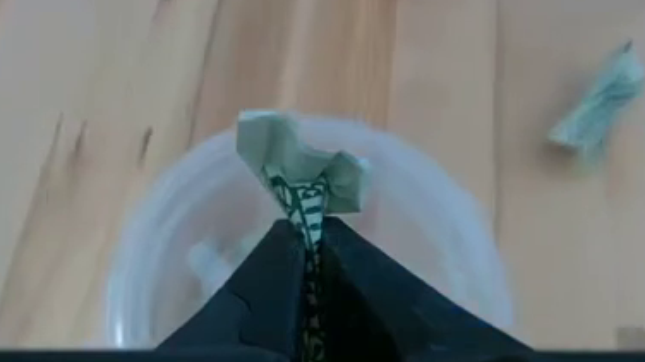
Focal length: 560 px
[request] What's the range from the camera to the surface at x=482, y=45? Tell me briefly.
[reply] Maybe 9.7 inches.
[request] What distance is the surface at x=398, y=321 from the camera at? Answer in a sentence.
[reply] That's 2.7 inches.
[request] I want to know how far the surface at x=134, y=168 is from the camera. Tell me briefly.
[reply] 8.3 inches from the camera.
